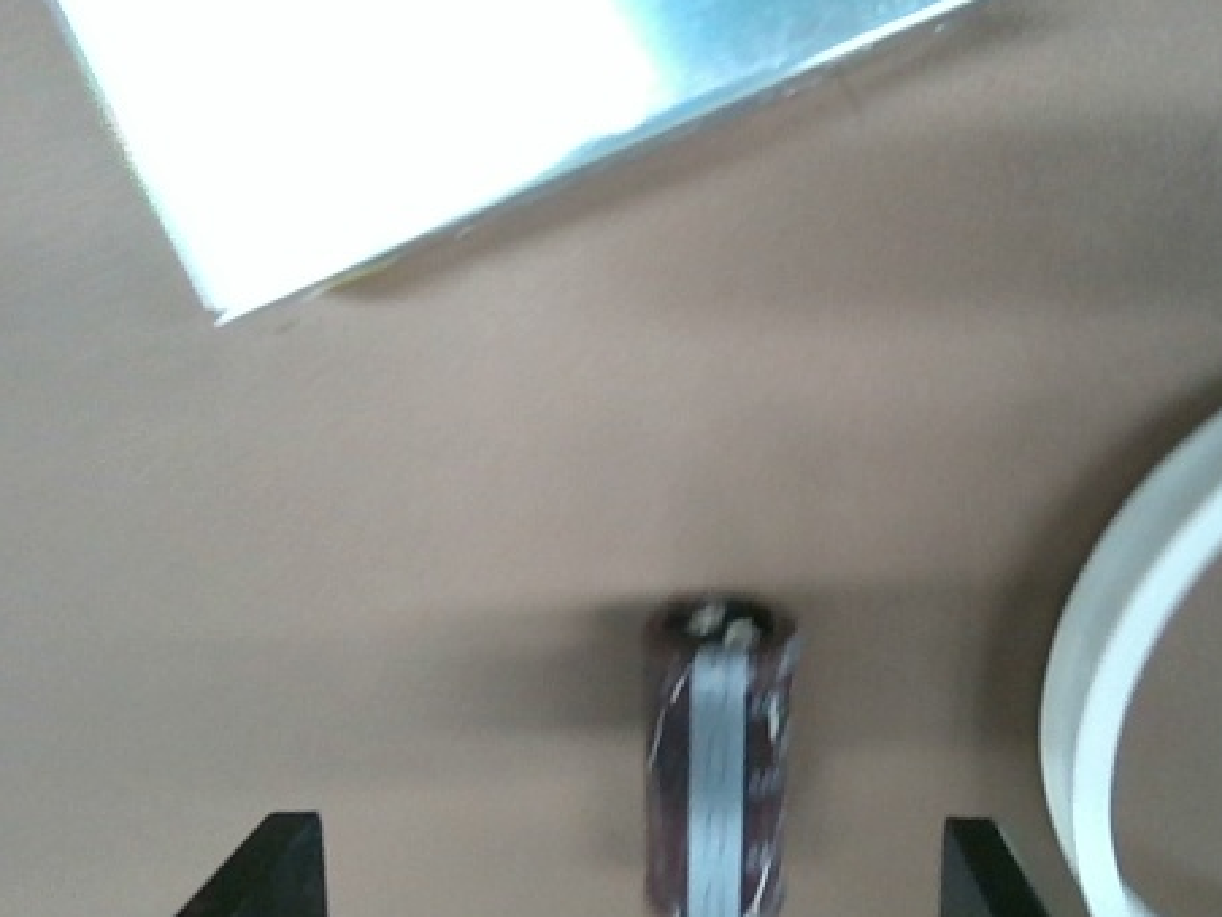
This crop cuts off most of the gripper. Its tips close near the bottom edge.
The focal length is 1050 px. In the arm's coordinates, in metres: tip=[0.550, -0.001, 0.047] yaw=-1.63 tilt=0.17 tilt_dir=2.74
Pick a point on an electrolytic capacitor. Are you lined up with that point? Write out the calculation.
Electrolytic capacitor: at (717, 766)
Where the gripper would land: (651, 772)
Offset right in the picture ≈ 0.012 m
Offset up in the picture ≈ 0.003 m
Picture right, in the arm's axes = (cos(yaw), sin(yaw)) = (cos(-1.63), sin(-1.63)) = (-0.059, -0.998)
Picture up, in the arm's axes = (-sin(yaw), cos(yaw)) = (0.998, -0.059)
Move = offset right * picture right + offset up * picture up = 0.012 * (-0.059, -0.998) + 0.003 * (0.998, -0.059) = (0.002, -0.012) m
Goal = tip + move = (0.550, -0.001) + (0.002, -0.012) = (0.552, -0.013) m
Distance to move = sqrt(0.002^2 + (-0.012)^2) = 0.012 m
Lined up (within 0.02 m)? 0.012 < 0.02, so yes
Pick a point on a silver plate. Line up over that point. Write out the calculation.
Silver plate: at (498, 9)
Where the gripper would land: (651, 772)
Offset right in the picture ≈ -0.017 m
Offset up in the picture ≈ 0.129 m
Picture right, in the arm's axes = (cos(yaw), sin(yaw)) = (cos(-1.63), sin(-1.63)) = (-0.059, -0.998)
Picture up, in the arm's axes = (-sin(yaw), cos(yaw)) = (0.998, -0.059)
Move = offset right * picture right + offset up * picture up = -0.017 * (-0.059, -0.998) + 0.129 * (0.998, -0.059) = (0.130, 0.009) m
Goal = tip + move = (0.550, -0.001) + (0.130, 0.009) = (0.680, 0.008) m
Distance to move = sqrt(0.130^2 + 0.009^2) = 0.130 m
Lined up before the move (within 0.02 m)? 0.130 >= 0.02, so no
